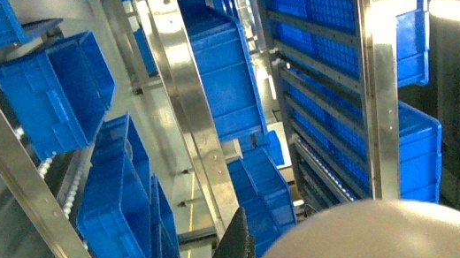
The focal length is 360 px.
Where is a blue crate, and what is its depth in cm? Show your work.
Position in the image: (57, 88)
Opposite edges: (42, 52), (82, 147)
Size in pixels = sqrt((82 - 42)^2 + (147 - 52)^2) = 103 px
Real size ≈ 30.0 cm
Distance from the camera = focal length * real size / size in pixels = 360 * 30.0 / 103 = 104.9 cm
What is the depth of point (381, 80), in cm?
99.7
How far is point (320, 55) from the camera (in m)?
1.443
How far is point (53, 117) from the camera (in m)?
1.065
